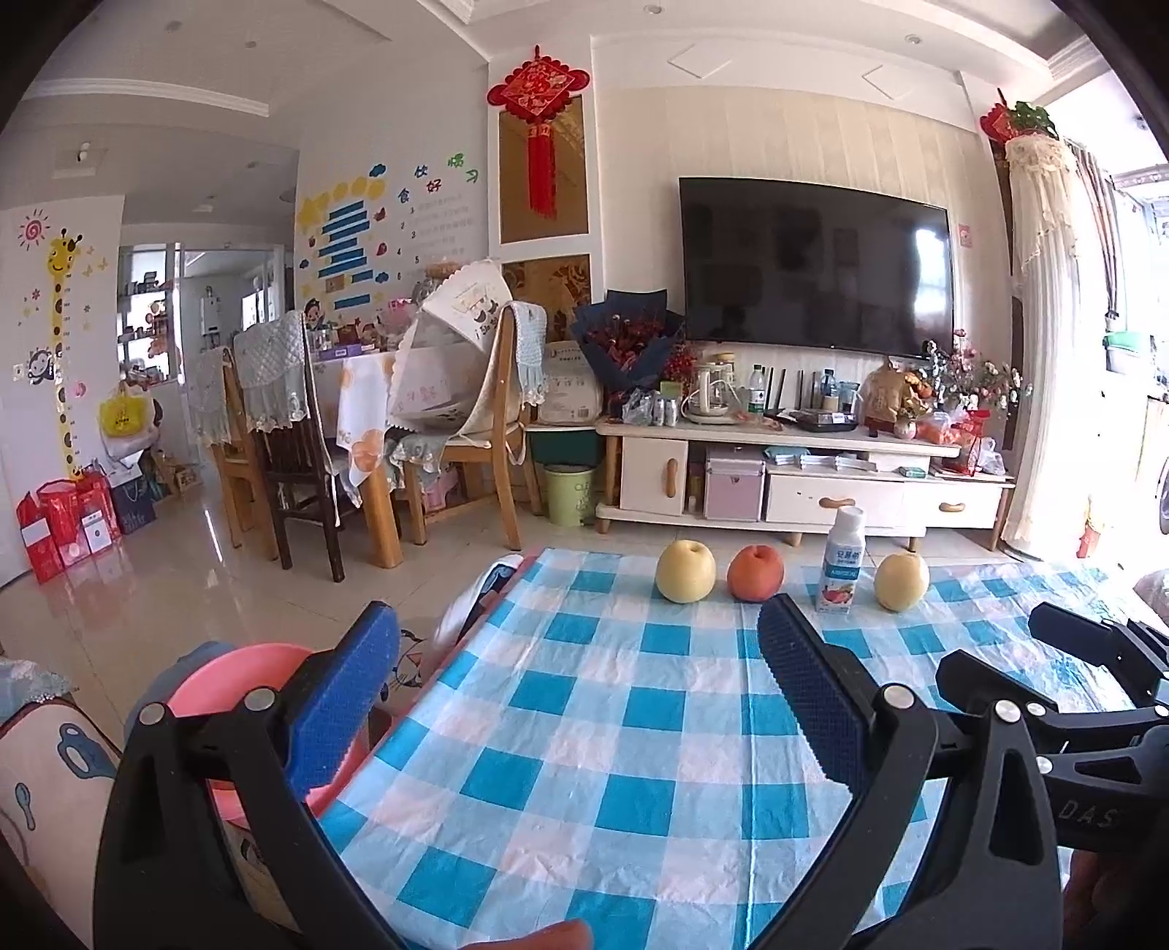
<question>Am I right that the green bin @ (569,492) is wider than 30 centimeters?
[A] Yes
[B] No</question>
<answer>B</answer>
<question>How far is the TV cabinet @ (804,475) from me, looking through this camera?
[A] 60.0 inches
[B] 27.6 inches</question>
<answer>A</answer>
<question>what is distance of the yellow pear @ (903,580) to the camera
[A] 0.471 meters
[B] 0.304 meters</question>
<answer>A</answer>
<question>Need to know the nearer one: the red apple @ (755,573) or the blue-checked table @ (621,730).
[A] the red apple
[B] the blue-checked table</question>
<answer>B</answer>
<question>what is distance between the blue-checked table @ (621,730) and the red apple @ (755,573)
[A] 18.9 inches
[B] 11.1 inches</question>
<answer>B</answer>
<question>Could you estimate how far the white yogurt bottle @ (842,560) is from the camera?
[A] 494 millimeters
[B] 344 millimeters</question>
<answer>A</answer>
